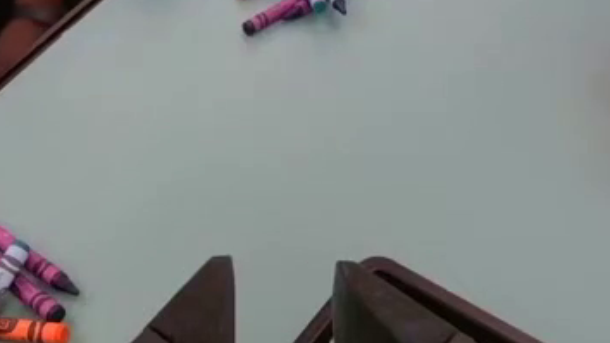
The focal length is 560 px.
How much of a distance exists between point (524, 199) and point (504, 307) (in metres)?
0.057

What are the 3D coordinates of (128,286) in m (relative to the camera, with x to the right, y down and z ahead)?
(-0.076, 0.050, 0.231)

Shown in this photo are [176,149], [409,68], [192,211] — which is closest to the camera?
[192,211]

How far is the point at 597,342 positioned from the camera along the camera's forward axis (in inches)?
8.35

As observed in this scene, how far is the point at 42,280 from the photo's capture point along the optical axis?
0.231 meters

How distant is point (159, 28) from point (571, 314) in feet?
0.934

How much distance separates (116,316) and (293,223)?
87 mm

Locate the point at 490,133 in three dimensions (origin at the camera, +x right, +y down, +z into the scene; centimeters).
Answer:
(8.9, -1.8, 28.7)

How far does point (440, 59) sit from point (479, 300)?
0.505 feet

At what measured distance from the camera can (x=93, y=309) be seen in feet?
0.736

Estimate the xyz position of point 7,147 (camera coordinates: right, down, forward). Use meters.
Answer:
(-0.165, -0.014, 0.292)

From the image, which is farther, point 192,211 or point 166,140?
point 166,140

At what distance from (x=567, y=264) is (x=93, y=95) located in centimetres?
25.7

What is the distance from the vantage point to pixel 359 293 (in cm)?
8.8

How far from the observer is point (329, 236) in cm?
24.7

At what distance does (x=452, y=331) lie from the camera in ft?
0.254

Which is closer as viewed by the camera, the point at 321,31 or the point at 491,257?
the point at 491,257

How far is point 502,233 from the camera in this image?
24.6 centimetres

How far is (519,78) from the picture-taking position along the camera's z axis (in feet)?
1.035

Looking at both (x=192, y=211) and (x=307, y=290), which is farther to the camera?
(x=192, y=211)

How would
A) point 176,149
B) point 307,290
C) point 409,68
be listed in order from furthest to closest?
point 409,68 > point 176,149 > point 307,290

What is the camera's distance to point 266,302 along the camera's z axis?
8.86 inches

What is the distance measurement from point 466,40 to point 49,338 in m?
0.273
